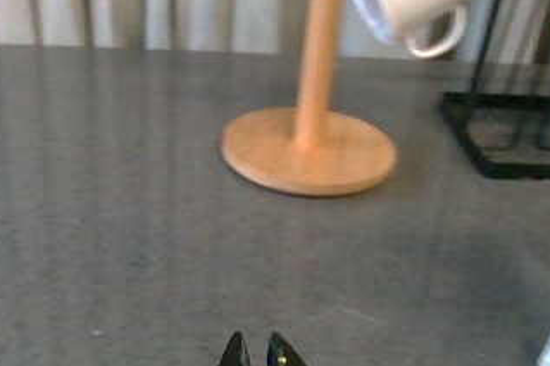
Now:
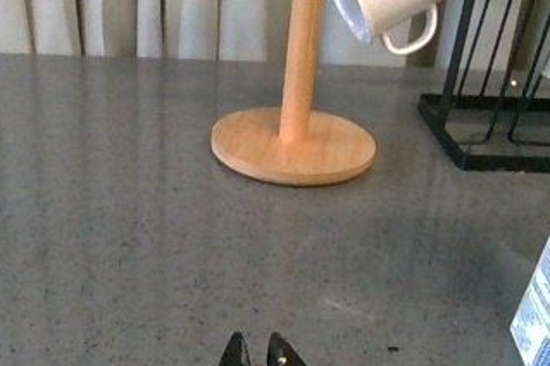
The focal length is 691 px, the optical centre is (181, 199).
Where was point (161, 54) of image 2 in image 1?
[170, 46]
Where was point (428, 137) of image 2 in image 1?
[449, 140]
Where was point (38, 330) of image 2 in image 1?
[42, 362]
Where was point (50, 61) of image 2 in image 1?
[56, 53]
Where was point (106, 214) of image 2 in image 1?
[113, 229]
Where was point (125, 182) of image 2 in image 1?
[133, 191]
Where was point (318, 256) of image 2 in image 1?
[335, 277]
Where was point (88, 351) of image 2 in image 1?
out of view
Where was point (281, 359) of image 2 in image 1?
on the gripper
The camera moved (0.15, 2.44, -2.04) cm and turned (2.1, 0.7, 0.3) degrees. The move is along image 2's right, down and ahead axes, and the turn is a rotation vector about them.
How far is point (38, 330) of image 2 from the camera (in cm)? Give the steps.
In image 1: (42, 362)
Lens distortion: small
Corrected for the turn = (42, 362) rotated by (-2.1, -0.7, -0.3) degrees = (33, 390)
Parallax in y = 390 - 330 = 60 px
Pixels from centre = 390 - 199 = 191 px
Depth = (focal length * move down - pixels from centre * move ahead) / parallax = (691 * 2.44 - 191 * (-2.04)) / 60 = (1686.04 - (-389.64)) / 60 = 2075.68 / 60 = 34.6 cm
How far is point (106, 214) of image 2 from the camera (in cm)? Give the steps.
In image 1: (113, 229)
Lens distortion: small
Corrected for the turn = (113, 229) rotated by (-2.1, -0.7, -0.3) degrees = (105, 255)
Parallax in y = 255 - 214 = 41 px
Pixels from centre = 255 - 199 = 56 px
Depth = (focal length * move down - pixels from centre * move ahead) / parallax = (691 * 2.44 - 56 * (-2.04)) / 41 = (1686.04 - (-114.24)) / 41 = 1800.28 / 41 = 43.9 cm
